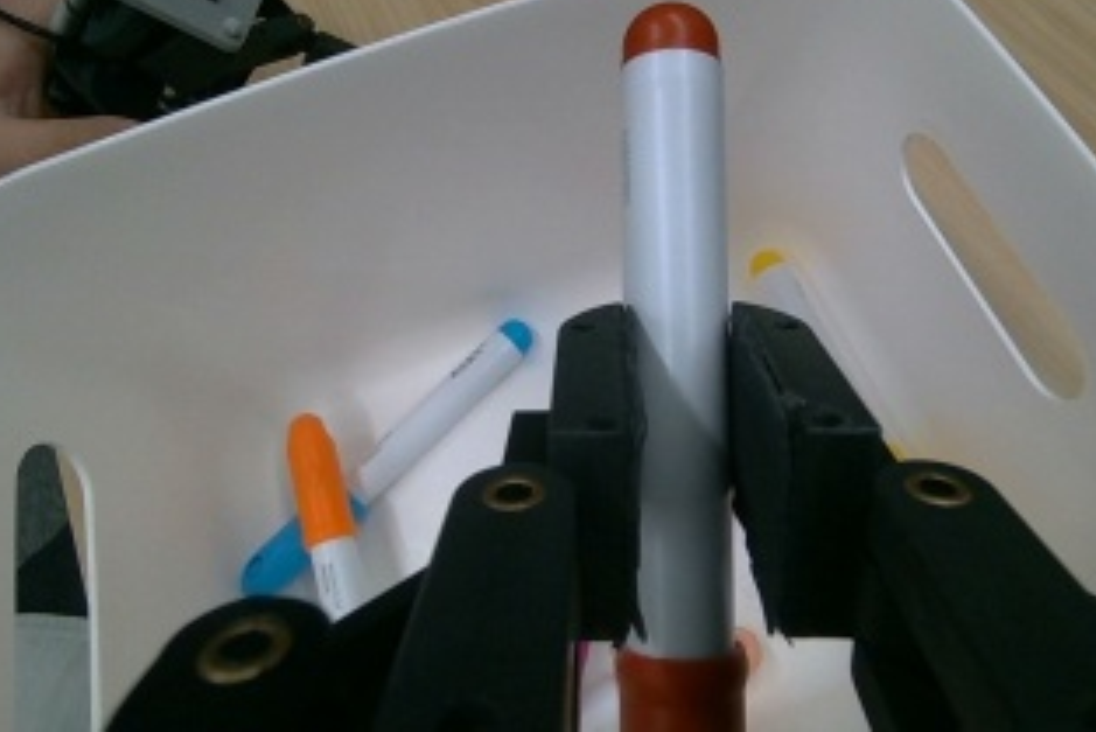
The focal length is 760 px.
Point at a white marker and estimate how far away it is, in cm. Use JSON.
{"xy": [677, 295], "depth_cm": 10.0}
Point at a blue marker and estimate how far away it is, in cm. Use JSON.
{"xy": [281, 562], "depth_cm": 26.2}
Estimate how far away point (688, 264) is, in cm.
10.1
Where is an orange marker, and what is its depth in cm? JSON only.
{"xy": [320, 495], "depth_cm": 25.8}
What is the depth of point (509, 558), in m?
0.063
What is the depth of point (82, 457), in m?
0.213
